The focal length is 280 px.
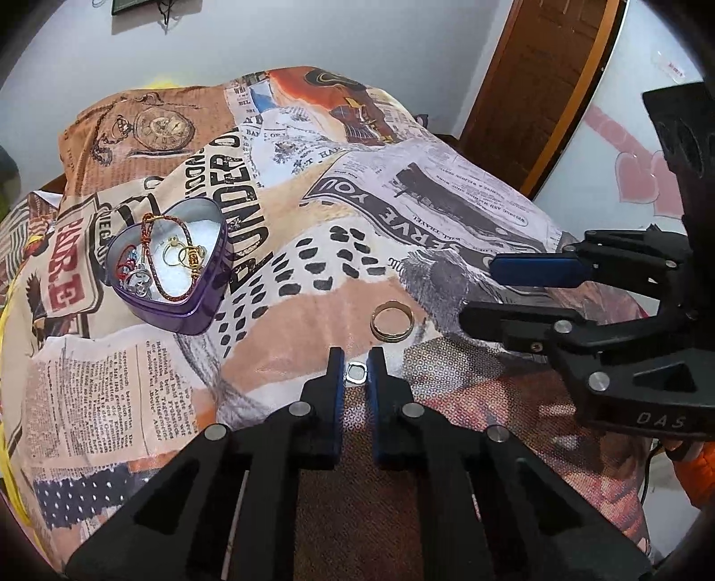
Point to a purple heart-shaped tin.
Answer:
[209, 308]

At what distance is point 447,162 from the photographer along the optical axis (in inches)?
12.63

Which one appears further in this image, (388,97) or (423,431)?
(388,97)

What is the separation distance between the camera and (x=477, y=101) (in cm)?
156.9

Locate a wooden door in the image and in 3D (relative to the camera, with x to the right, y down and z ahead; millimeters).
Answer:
[536,90], at (1145, -1274, 1132)

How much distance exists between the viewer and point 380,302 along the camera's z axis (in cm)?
13.8

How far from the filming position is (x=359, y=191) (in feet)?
0.66

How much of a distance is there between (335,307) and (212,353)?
3.23 inches

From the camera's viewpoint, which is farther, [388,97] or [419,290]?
[388,97]

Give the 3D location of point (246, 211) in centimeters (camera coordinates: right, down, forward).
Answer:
(-9.9, -6.8, 22.2)

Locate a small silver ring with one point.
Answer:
(356, 372)

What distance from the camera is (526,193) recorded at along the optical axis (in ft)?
3.37

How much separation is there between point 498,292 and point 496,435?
0.11m

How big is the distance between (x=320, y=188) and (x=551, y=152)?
115.1 centimetres

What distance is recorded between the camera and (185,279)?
0.497ft

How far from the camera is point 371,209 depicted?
0.616 feet

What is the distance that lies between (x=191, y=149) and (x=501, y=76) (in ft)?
6.60

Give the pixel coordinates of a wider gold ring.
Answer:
(392,321)

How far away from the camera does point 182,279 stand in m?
0.15

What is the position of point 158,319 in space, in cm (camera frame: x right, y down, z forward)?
(-12.8, 2.0, 14.1)

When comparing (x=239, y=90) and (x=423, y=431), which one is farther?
(x=239, y=90)
